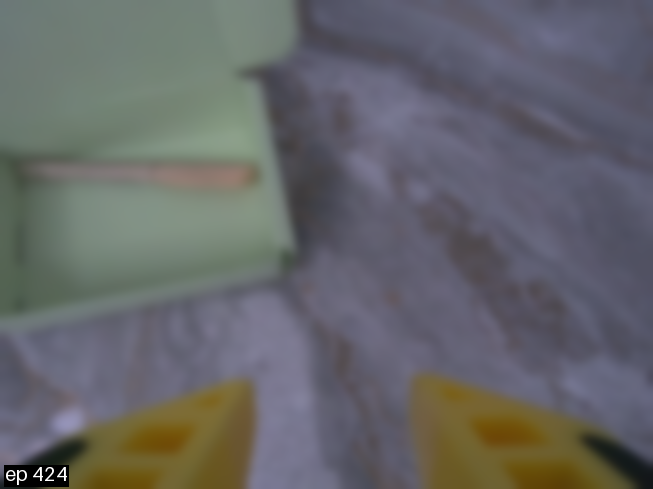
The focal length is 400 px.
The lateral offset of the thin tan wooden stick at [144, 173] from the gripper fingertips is 106 mm to the left.
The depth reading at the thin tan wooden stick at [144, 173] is 229 mm.
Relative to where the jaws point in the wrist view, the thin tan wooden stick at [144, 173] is 12 mm up.
